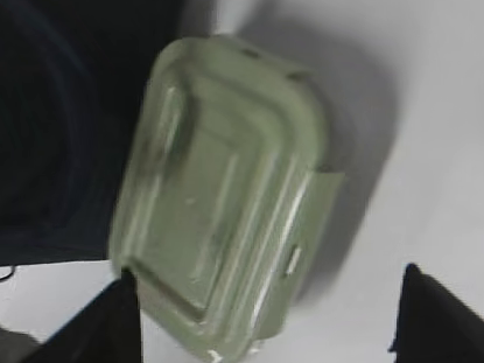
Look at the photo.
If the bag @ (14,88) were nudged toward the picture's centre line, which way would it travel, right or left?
right
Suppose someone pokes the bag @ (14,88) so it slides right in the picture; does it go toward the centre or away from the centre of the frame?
toward the centre
